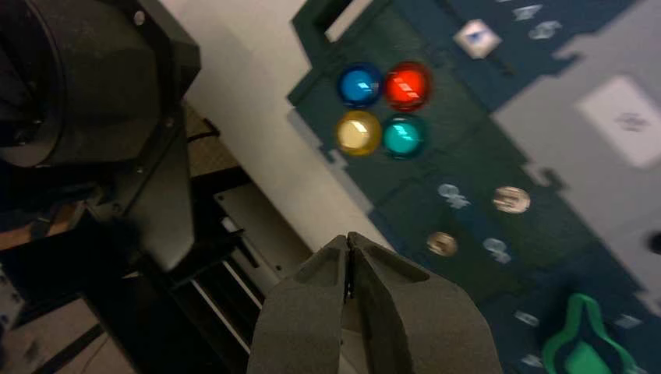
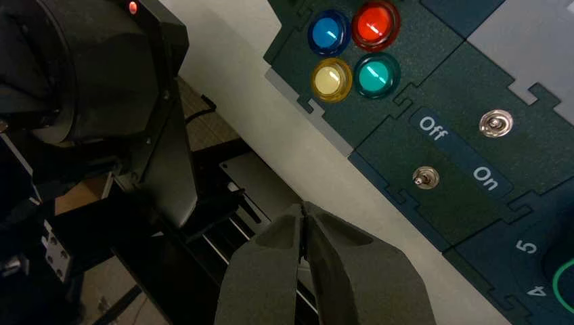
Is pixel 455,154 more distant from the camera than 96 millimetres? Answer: Yes.
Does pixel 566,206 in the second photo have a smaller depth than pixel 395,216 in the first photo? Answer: Yes.
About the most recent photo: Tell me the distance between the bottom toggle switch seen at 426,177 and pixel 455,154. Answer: 25 millimetres.
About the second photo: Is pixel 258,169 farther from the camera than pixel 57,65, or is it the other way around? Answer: Pixel 258,169.
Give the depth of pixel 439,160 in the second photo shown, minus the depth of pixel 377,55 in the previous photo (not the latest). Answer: -30 millimetres.
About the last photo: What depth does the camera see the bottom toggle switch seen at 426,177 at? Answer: 205 millimetres.
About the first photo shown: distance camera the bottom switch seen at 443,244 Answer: 236 millimetres.
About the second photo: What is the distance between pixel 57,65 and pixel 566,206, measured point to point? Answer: 363 millimetres.
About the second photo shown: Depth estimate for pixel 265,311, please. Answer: 69 millimetres.
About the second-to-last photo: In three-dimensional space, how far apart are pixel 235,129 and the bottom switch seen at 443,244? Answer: 273 millimetres.
